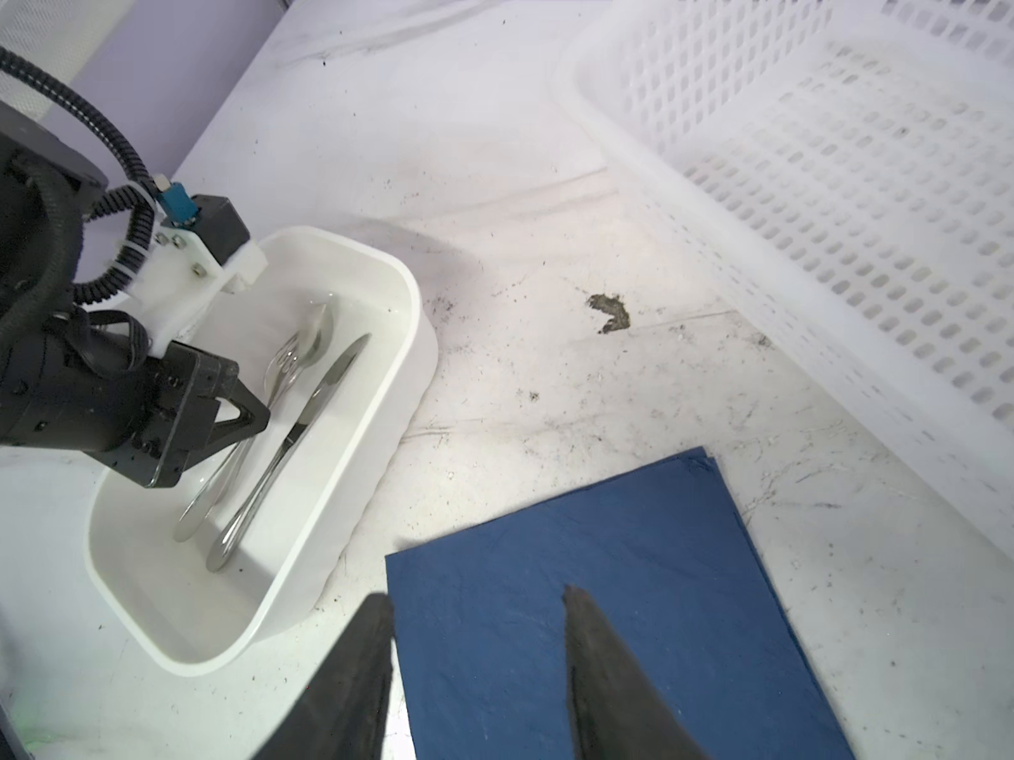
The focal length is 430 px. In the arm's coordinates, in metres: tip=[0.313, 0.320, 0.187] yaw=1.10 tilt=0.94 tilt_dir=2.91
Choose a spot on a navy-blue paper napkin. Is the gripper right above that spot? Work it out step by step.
Navy-blue paper napkin: pixel (645, 539)
Spot straight below the gripper: (559, 591)
Offset right in the image: about 0.049 m
Offset up in the image: about 0.024 m
Image right, in the arm's axes = (cos(yaw), sin(yaw)) = (cos(1.10), sin(1.10)) = (0.454, 0.891)
Image up, in the arm's axes = (-sin(yaw), cos(yaw)) = (-0.891, 0.454)
Move = offset right * image right + offset up * image up = 0.049 * (0.454, 0.891) + 0.024 * (-0.891, 0.454) = (0.001, 0.055) m
Target = tip + move = (0.313, 0.320) + (0.001, 0.055) = (0.314, 0.375) m
Distance to move = sqrt(0.001^2 + 0.055^2) = 0.055 m
Lined up (within 0.02 m)? 0.055 >= 0.02, so no
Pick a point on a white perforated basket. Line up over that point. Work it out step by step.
White perforated basket: pixel (848, 146)
Spot straight below the gripper: (559, 591)
Offset right in the image: about 0.205 m
Offset up in the image: about 0.234 m
Image right, in the arm's axes = (cos(yaw), sin(yaw)) = (cos(1.10), sin(1.10)) = (0.454, 0.891)
Image up, in the arm's axes = (-sin(yaw), cos(yaw)) = (-0.891, 0.454)
Move = offset right * image right + offset up * image up = 0.205 * (0.454, 0.891) + 0.234 * (-0.891, 0.454) = (-0.115, 0.289) m
Target = tip + move = (0.313, 0.320) + (-0.115, 0.289) = (0.198, 0.609) m
Distance to move = sqrt((-0.115)^2 + 0.289^2) = 0.311 m
Lined up before moving (within 0.02 m)? 0.311 >= 0.02, so no
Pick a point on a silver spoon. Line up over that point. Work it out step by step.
Silver spoon: pixel (307, 344)
Spot straight below the gripper: (559, 591)
Offset right in the image: about -0.187 m
Offset up in the image: about 0.172 m
Image right, in the arm's axes = (cos(yaw), sin(yaw)) = (cos(1.10), sin(1.10)) = (0.454, 0.891)
Image up, in the arm's axes = (-sin(yaw), cos(yaw)) = (-0.891, 0.454)
Move = offset right * image right + offset up * image up = -0.187 * (0.454, 0.891) + 0.172 * (-0.891, 0.454) = (-0.238, -0.089) m
Target = tip + move = (0.313, 0.320) + (-0.238, -0.089) = (0.075, 0.231) m
Distance to move = sqrt((-0.238)^2 + (-0.089)^2) = 0.254 m
Lined up before moving (within 0.02 m)? 0.254 >= 0.02, so no
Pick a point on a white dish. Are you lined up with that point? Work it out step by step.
White dish: pixel (193, 613)
Spot straight below the gripper: (559, 591)
Offset right in the image: about -0.217 m
Offset up in the image: about -0.010 m
Image right, in the arm's axes = (cos(yaw), sin(yaw)) = (cos(1.10), sin(1.10)) = (0.454, 0.891)
Image up, in the arm's axes = (-sin(yaw), cos(yaw)) = (-0.891, 0.454)
Move = offset right * image right + offset up * image up = -0.217 * (0.454, 0.891) + (-0.010) * (-0.891, 0.454) = (-0.090, -0.198) m
Target = tip + move = (0.313, 0.320) + (-0.090, -0.198) = (0.223, 0.122) m
Distance to move = sqrt((-0.090)^2 + (-0.198)^2) = 0.217 m
Lined up (within 0.02 m)? 0.217 >= 0.02, so no
